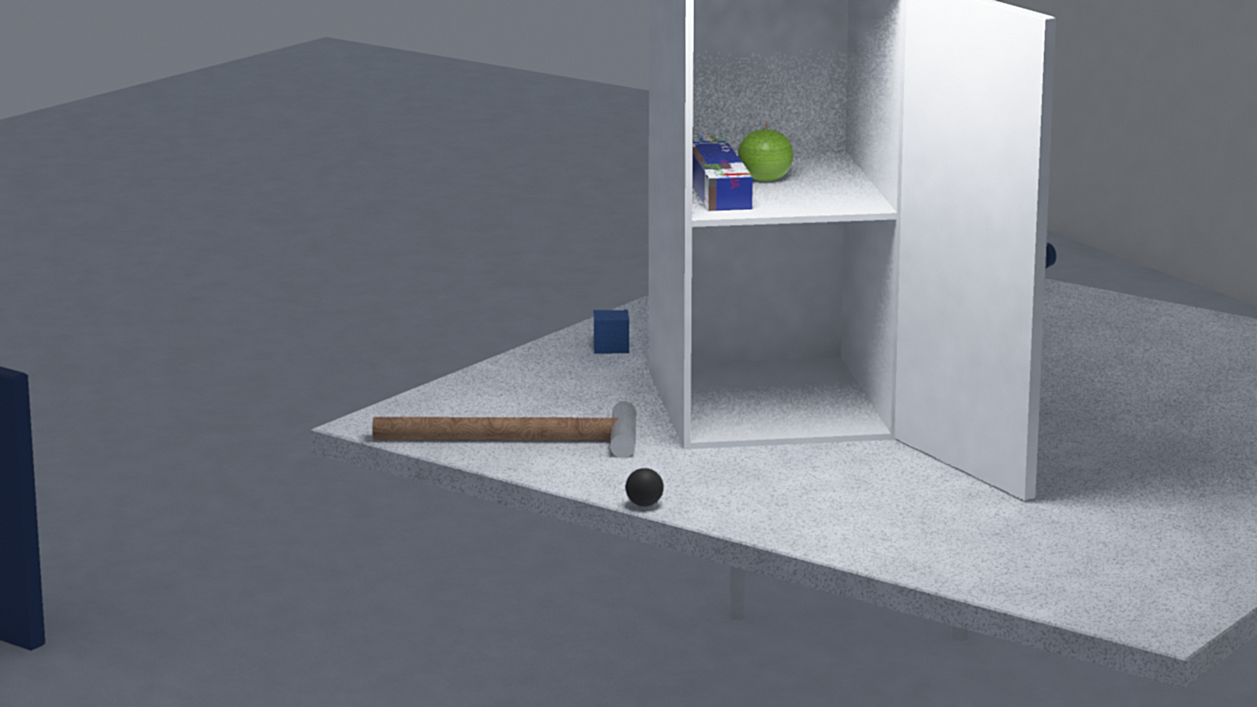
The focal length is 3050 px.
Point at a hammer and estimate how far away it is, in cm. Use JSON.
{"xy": [517, 428], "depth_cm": 329.6}
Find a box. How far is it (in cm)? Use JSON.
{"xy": [720, 174], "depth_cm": 324.0}
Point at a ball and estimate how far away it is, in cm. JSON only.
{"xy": [644, 487], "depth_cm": 309.7}
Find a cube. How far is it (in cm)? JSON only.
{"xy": [611, 331], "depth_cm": 359.3}
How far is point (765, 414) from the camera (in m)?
3.372
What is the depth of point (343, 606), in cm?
523.6
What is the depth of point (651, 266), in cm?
347.8
